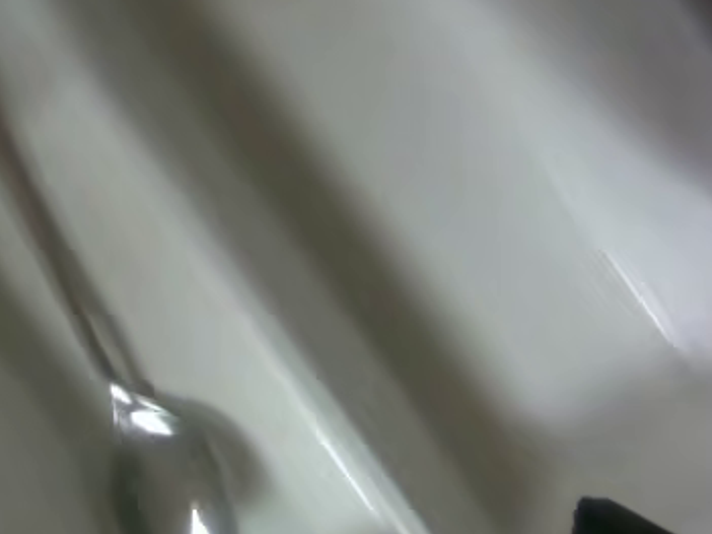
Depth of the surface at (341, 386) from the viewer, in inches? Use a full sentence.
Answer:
The camera's distance to the surface at (341, 386) comes out to 7.3 inches.
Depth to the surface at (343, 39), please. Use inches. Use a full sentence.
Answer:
Along the camera's viewing axis, the surface at (343, 39) is 7.9 inches out.
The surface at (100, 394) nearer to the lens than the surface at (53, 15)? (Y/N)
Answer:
N
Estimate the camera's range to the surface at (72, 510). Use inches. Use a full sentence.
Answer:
From the viewpoint of this photo, the surface at (72, 510) is 7.8 inches away.
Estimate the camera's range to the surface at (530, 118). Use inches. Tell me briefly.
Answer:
The camera depth at the surface at (530, 118) is 7.9 inches.
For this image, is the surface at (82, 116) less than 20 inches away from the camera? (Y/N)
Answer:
Y
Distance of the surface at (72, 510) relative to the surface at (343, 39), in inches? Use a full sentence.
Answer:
The real-world distance between the surface at (343, 39) and the surface at (72, 510) is approximately 6.7 inches.
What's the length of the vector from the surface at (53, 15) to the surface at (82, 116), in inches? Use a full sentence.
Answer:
The distance of the surface at (53, 15) from the surface at (82, 116) is about 1.5 inches.
